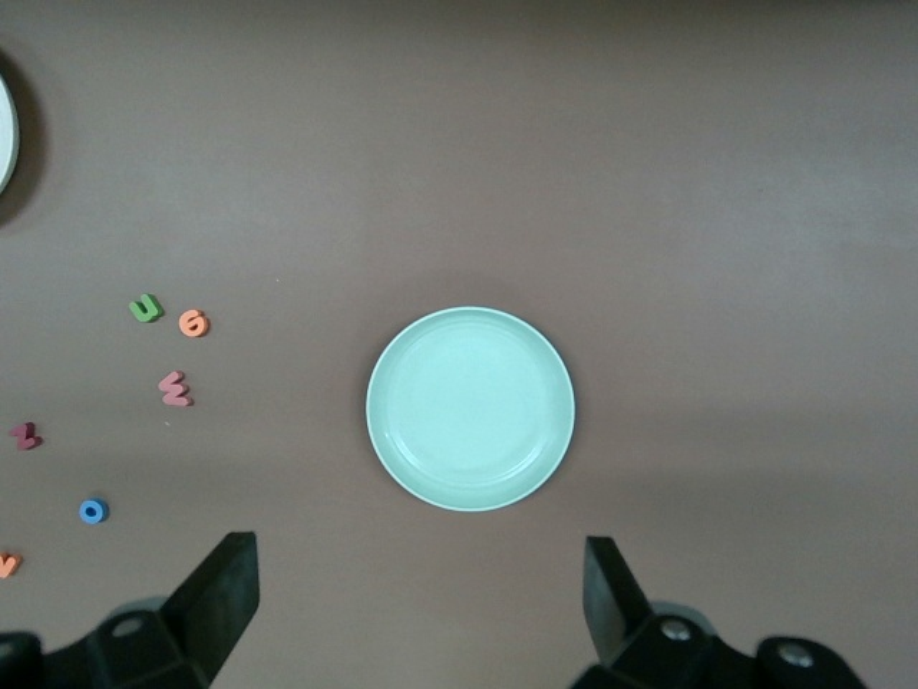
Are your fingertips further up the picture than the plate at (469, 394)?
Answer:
No.
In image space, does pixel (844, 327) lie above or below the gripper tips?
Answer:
Above.
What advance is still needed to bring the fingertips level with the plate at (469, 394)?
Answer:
14.9 in.
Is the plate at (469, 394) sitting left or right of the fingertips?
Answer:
Right.
